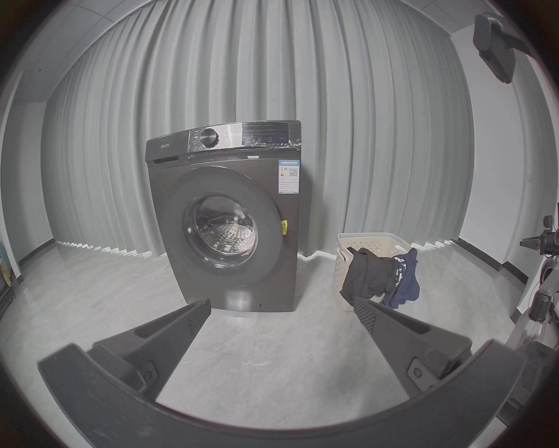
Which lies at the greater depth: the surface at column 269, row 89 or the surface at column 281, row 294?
the surface at column 269, row 89
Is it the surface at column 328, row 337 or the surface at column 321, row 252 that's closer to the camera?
the surface at column 328, row 337
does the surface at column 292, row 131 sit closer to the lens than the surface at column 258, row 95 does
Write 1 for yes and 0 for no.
1
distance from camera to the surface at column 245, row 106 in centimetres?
82.5cm
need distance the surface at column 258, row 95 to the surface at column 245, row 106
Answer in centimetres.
10.7cm
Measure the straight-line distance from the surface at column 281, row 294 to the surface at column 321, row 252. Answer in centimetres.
69.9cm
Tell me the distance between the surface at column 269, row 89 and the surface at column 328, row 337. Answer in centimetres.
145.2cm
